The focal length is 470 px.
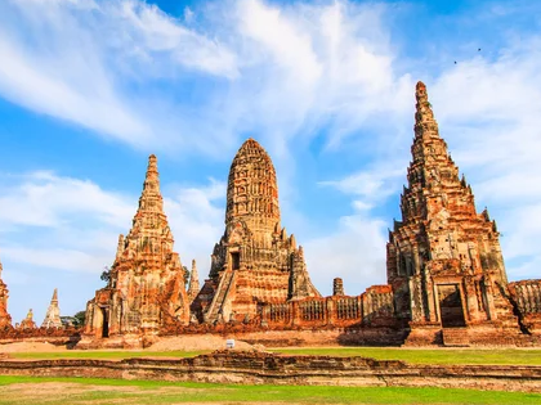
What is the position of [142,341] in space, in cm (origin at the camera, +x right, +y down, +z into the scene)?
(-780, 848, 2780)

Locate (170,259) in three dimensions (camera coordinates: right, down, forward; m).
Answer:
(-6.90, 3.93, 31.88)

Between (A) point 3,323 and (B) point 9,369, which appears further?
(A) point 3,323

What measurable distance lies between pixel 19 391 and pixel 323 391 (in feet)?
20.6

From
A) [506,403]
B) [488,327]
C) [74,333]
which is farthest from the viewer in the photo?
[74,333]

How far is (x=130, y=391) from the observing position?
9429mm

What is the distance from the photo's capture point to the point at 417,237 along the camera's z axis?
3467cm

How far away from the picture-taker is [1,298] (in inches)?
1443

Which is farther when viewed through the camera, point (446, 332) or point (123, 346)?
point (123, 346)

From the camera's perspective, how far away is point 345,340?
26.5 m

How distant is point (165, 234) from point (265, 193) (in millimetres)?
18902

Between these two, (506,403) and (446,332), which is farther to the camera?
(446,332)

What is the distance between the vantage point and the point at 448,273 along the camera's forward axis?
24.7m

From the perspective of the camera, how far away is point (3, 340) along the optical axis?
1248 inches

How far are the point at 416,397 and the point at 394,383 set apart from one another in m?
1.85

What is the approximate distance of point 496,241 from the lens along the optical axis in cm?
3726

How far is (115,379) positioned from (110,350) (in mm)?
15378

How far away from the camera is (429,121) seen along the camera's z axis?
40251mm

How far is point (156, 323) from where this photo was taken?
29.0 meters

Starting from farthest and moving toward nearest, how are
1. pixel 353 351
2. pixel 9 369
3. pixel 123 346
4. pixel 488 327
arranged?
1. pixel 123 346
2. pixel 488 327
3. pixel 353 351
4. pixel 9 369

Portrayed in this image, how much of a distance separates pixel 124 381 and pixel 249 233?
34207 millimetres

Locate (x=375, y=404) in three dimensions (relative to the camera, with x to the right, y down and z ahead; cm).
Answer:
(164, 317, 734)

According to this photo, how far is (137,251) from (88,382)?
64.9ft
